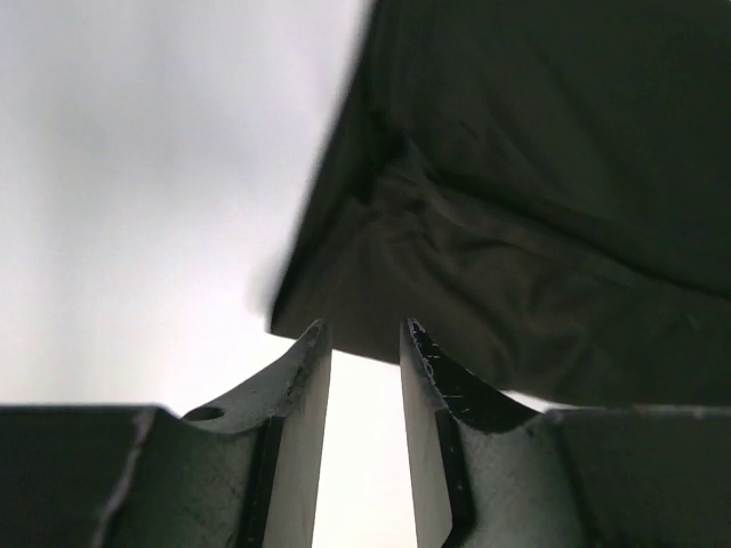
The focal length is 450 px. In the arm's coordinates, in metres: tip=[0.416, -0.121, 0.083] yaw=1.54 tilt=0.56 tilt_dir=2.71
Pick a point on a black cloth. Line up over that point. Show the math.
Black cloth: at (521, 188)
Where the gripper would land: (329, 269)
Offset right in the image ≈ 0.097 m
Offset up in the image ≈ 0.032 m
Image right, in the arm's axes = (cos(yaw), sin(yaw)) = (cos(1.54), sin(1.54)) = (0.031, 1.000)
Image up, in the arm's axes = (-sin(yaw), cos(yaw)) = (-1.000, 0.031)
Move = offset right × image right + offset up × image up = 0.097 × (0.031, 1.000) + 0.032 × (-1.000, 0.031) = (-0.029, 0.098) m
Goal = tip + move = (0.416, -0.121) + (-0.029, 0.098) = (0.387, -0.023) m
Length of the move = √((-0.029)² + 0.098²) = 0.102 m
Lined up already (within 0.02 m)? 0.102 ≥ 0.02, so no
